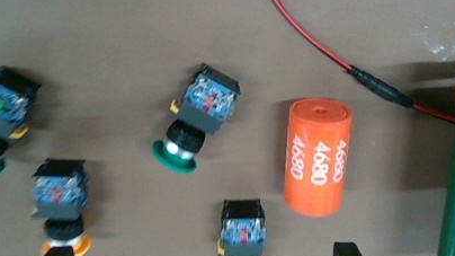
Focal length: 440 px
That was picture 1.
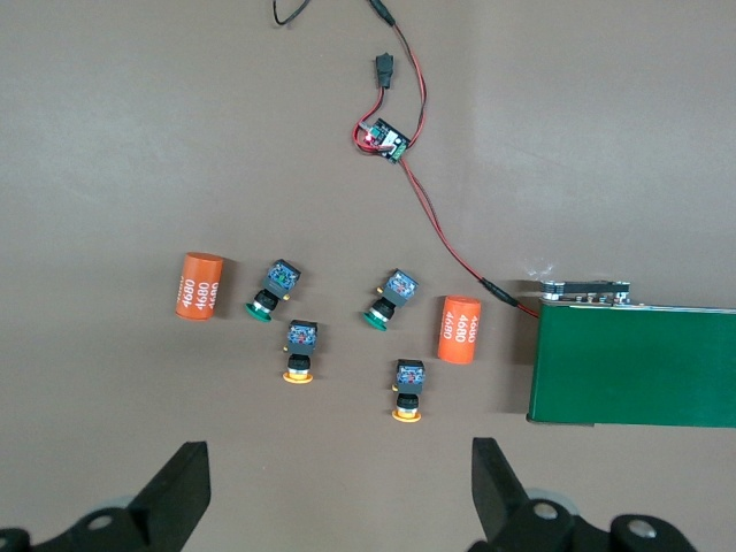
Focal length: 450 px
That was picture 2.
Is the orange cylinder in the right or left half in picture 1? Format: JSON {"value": "right"}
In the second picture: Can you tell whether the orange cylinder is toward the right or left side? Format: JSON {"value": "left"}
